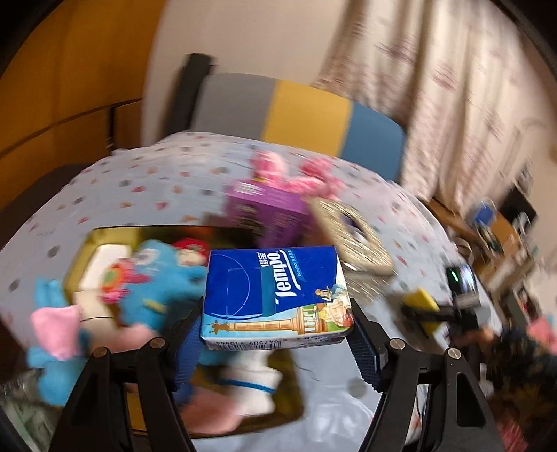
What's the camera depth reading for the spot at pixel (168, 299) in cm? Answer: roughly 18.6cm
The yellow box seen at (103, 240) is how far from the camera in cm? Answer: roughly 26.1cm
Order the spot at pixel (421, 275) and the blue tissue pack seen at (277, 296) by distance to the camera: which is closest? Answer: the blue tissue pack seen at (277, 296)
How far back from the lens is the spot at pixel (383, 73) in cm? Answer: roughly 78.5cm
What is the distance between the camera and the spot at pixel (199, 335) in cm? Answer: roughly 9.0cm
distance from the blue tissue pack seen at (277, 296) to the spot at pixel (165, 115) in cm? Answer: roughly 147.1cm
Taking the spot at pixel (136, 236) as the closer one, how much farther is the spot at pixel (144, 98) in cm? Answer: roughly 67.1cm
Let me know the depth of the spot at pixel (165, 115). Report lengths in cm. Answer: roughly 106.6cm
